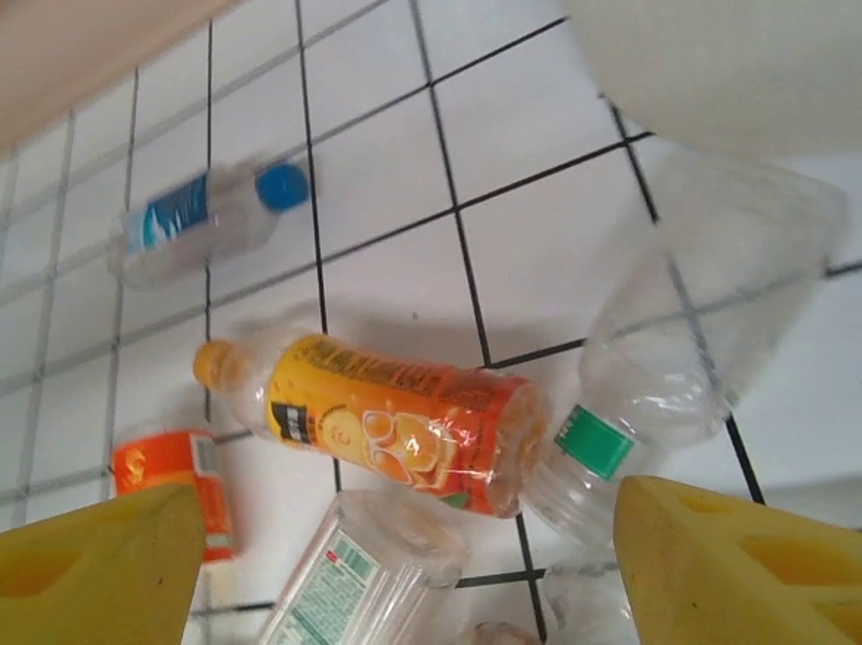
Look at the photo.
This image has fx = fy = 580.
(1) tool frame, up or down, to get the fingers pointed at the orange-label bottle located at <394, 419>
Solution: Down
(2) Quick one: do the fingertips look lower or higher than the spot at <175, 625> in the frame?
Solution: Higher
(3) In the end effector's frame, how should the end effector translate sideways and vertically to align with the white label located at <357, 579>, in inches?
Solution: 0.7 inches left, 5.5 inches down
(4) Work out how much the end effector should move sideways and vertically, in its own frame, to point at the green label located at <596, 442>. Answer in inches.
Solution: 3.0 inches right, 3.1 inches down
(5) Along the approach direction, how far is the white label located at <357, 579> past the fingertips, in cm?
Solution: Approximately 9.6 centimeters
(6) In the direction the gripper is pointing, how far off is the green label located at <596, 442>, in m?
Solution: Approximately 0.109 meters
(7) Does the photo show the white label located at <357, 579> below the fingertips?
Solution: Yes
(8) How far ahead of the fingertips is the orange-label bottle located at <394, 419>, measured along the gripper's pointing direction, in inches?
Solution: Approximately 5.4 inches
